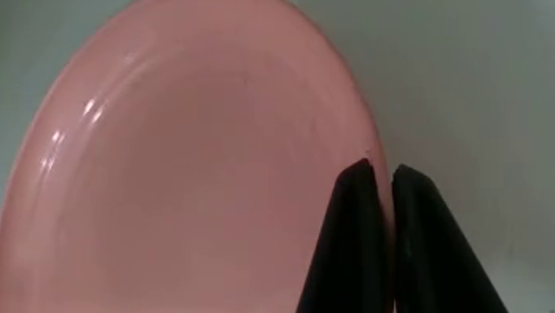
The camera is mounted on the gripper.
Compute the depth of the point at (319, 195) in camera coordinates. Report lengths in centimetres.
Maybe 14 cm.
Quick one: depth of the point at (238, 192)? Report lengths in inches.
Around 6 in.
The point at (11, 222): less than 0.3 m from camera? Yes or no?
Yes
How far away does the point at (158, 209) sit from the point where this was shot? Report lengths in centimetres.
Around 18 cm.
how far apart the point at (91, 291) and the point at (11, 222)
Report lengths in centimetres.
4 cm
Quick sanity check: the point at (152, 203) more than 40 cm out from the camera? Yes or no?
No
